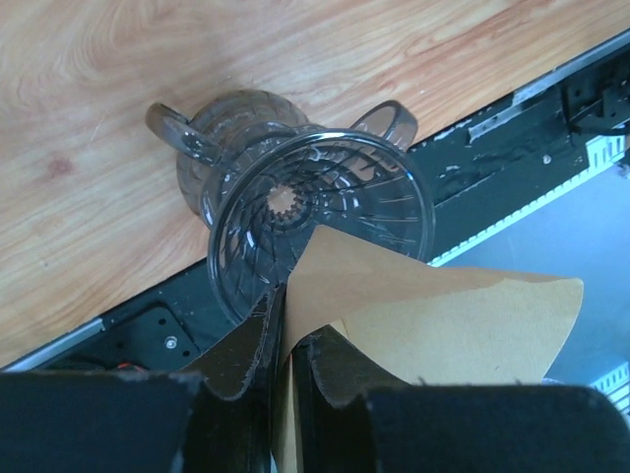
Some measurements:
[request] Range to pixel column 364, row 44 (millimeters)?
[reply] Approximately 334 millimeters.
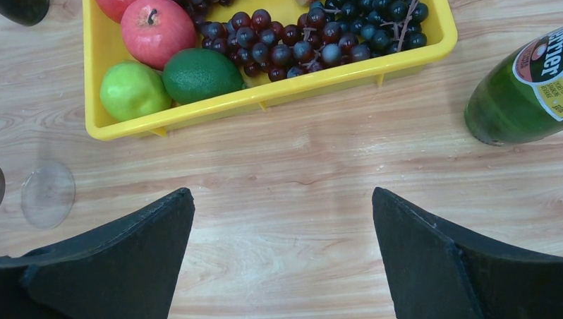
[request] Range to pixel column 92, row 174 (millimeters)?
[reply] Approximately 382 millimeters.
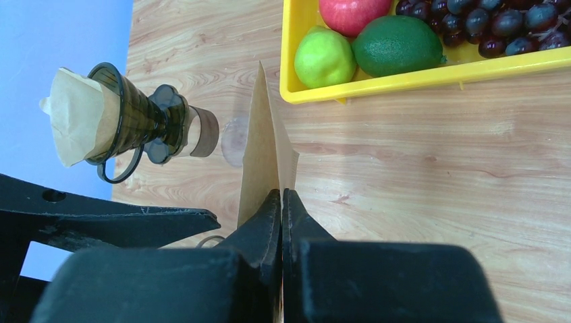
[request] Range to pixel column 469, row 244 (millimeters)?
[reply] Approximately 281 millimeters.
